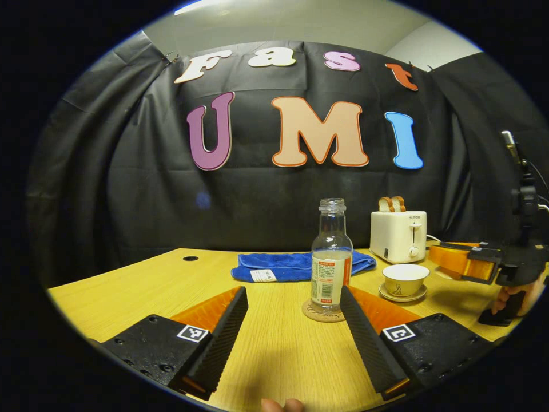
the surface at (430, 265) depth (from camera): 0.308 m
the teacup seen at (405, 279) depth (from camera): 0.198 m
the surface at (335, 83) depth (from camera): 0.570 m
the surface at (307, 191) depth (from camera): 0.593 m
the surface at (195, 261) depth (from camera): 0.504 m
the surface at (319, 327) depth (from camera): 0.188 m
